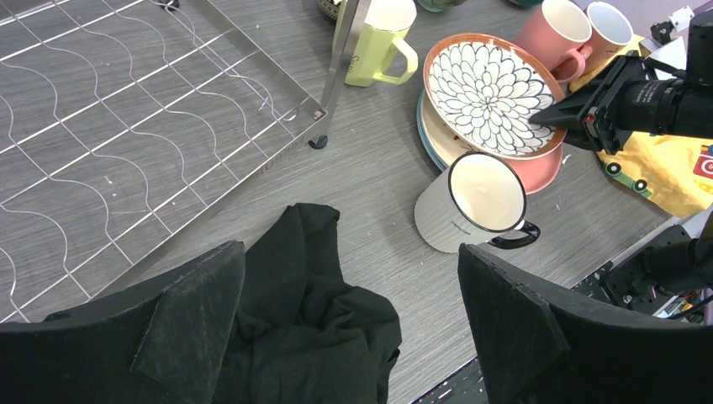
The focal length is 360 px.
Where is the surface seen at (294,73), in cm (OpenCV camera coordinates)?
(-8.0, -17.0, 47.1)

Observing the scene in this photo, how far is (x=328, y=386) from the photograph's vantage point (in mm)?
249

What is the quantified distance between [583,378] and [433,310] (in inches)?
13.79

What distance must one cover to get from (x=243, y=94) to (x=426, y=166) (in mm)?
245

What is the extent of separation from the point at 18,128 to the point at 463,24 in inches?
23.87

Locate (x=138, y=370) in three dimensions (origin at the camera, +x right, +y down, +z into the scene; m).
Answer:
(-0.046, 0.035, 0.076)

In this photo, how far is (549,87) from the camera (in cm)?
50.3

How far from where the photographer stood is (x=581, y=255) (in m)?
0.488

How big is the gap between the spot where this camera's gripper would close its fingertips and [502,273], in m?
0.063

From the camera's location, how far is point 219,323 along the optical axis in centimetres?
12.1

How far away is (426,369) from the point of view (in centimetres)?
37.8

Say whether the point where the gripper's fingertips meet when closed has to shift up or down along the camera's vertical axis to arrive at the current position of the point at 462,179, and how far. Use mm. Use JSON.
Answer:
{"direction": "up", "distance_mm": 44}

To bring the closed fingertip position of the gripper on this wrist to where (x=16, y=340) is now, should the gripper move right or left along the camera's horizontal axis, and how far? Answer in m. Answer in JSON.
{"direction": "left", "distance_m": 0.044}

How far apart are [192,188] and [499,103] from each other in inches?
16.07

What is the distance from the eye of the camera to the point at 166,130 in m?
0.396

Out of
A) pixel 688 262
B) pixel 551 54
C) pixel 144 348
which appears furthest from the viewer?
pixel 551 54

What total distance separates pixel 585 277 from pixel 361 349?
361 millimetres

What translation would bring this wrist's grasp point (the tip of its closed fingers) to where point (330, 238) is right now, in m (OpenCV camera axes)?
(-0.024, 0.018, 0.228)

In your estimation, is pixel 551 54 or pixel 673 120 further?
pixel 551 54

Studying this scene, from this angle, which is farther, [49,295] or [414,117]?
[414,117]

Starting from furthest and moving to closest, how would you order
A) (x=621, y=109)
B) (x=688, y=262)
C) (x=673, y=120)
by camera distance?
(x=688, y=262) → (x=621, y=109) → (x=673, y=120)

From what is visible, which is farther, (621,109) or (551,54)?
(551,54)

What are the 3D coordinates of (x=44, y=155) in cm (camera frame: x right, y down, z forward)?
(-30.6, -4.8, 35.3)

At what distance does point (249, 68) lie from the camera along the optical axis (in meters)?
0.455

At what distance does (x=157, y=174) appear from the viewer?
14.83 inches

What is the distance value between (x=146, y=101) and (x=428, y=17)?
43.3 centimetres

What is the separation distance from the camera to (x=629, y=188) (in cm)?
56.0
